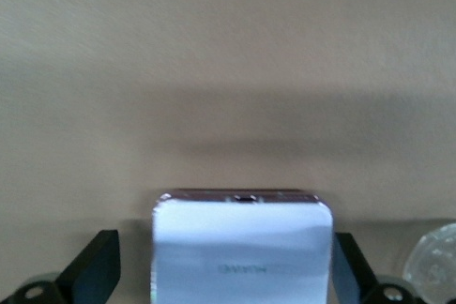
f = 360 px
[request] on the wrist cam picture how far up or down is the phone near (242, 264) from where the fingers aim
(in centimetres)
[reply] down by 0.3
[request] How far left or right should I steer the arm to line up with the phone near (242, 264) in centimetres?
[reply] right by 0.6
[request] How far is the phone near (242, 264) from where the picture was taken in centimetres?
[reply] 15.0
